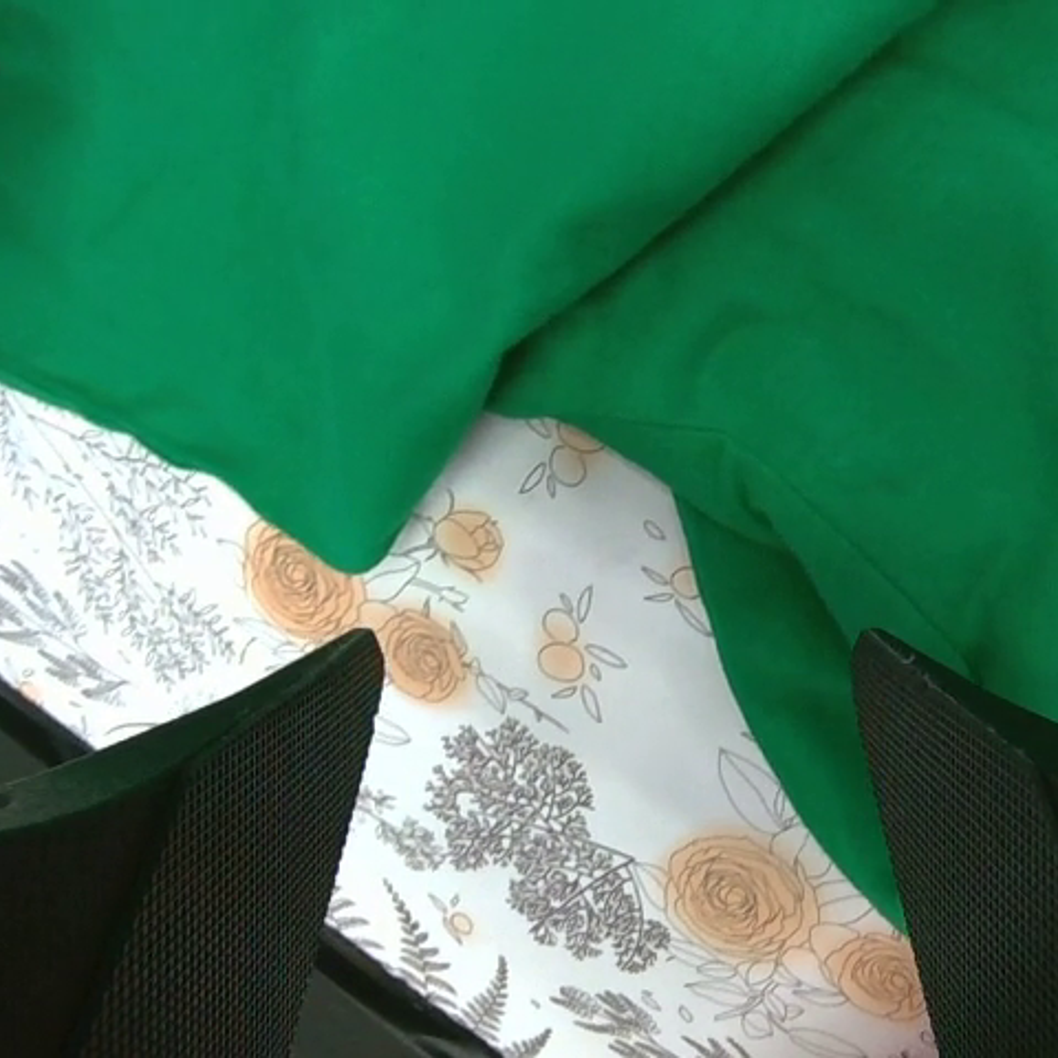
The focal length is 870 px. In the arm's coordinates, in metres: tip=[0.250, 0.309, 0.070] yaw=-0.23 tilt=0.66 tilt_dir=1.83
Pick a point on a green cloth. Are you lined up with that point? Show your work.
Green cloth: pixel (966, 375)
Where the gripper would land if it went straight down: (694, 562)
Error right in the picture ≈ 0.053 m
Error up in the picture ≈ 0.044 m
Picture right, in the arm's axes = (cos(yaw), sin(yaw)) = (cos(-0.23), sin(-0.23)) = (0.974, -0.228)
Picture up, in the arm's axes = (-sin(yaw), cos(yaw)) = (0.228, 0.974)
Move = error right × picture right + error up × picture up = 0.053 × (0.974, -0.228) + 0.044 × (0.228, 0.974) = (0.062, 0.031) m
Target = tip + move = (0.250, 0.309) + (0.062, 0.031) = (0.312, 0.340) m
Distance to move = √(0.062² + 0.031²) = 0.069 m
Lined up (within 0.02 m)? 0.069 ≥ 0.02, so no
